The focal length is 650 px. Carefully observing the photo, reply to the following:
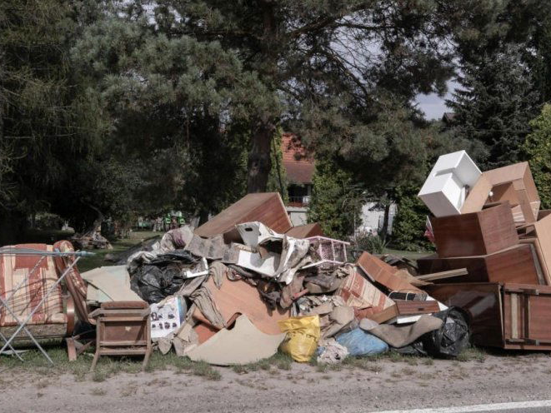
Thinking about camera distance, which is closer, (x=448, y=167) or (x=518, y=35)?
(x=448, y=167)

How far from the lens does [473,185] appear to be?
9.17 m

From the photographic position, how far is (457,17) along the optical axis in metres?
12.9

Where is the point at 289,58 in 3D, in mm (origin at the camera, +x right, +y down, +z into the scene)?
(273, -2893, 12678)

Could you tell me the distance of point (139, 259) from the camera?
8.31 metres

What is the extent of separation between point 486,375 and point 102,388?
12.6 ft

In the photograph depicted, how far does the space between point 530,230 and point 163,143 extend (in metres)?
7.52

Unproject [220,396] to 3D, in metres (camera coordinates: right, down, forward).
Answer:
(-0.49, 1.69, 5.71)

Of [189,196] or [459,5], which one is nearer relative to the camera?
[459,5]

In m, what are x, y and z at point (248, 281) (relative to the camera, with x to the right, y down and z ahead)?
(-0.34, 0.93, 8.09)

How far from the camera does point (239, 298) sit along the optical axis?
7859 millimetres

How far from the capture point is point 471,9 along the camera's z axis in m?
12.5

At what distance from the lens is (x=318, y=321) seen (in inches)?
295

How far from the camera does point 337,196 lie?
91.2 ft

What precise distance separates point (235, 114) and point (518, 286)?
5.86m

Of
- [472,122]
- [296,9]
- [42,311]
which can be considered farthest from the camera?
[472,122]

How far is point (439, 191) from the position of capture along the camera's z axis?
853cm

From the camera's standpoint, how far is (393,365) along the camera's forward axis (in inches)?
277

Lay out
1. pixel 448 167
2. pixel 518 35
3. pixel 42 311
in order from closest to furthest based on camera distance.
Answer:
pixel 42 311 < pixel 448 167 < pixel 518 35

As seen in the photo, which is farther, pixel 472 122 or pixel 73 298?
pixel 472 122

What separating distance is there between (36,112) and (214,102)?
22.1 feet

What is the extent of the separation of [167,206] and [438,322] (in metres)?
9.69

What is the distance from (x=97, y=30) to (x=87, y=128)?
516 centimetres
